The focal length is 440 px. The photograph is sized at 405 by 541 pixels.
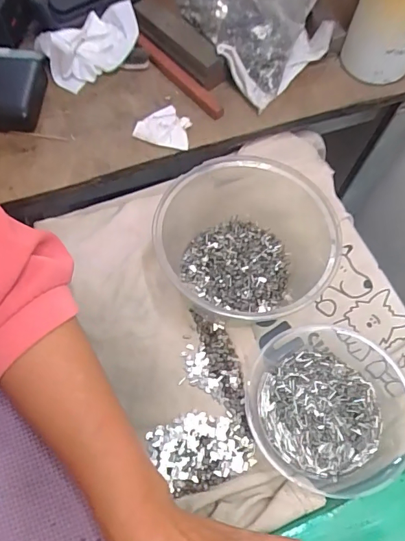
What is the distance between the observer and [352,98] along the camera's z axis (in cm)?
47.3

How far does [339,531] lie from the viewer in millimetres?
287

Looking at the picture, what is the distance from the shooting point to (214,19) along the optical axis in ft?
1.51

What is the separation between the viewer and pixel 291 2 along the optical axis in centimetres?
43.1

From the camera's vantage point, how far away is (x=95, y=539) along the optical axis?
31.8cm

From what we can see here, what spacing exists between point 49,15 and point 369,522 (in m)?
0.51

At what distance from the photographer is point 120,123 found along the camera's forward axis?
444 millimetres

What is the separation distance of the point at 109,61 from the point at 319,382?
357mm

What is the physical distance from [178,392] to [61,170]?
232 mm

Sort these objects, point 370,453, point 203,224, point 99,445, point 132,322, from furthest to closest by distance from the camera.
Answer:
point 203,224
point 132,322
point 370,453
point 99,445

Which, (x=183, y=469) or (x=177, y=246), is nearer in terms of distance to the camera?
(x=183, y=469)

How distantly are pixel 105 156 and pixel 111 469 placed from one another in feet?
0.93

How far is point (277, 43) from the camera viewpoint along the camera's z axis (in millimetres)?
448

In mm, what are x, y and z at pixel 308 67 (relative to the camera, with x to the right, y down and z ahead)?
(108, -208, 476)

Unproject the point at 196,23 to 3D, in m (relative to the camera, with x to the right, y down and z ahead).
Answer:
(-0.007, -0.250, 0.469)

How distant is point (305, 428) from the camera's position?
0.34 m

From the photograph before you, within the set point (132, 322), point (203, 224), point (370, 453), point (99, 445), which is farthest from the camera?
point (203, 224)

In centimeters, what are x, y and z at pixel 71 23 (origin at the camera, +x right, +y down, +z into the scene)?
(-12.5, -23.5, 43.4)

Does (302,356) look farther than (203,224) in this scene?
No

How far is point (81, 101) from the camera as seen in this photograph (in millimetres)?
450

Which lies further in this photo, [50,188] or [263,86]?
[263,86]

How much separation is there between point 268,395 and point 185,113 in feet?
0.91

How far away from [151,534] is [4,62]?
433mm
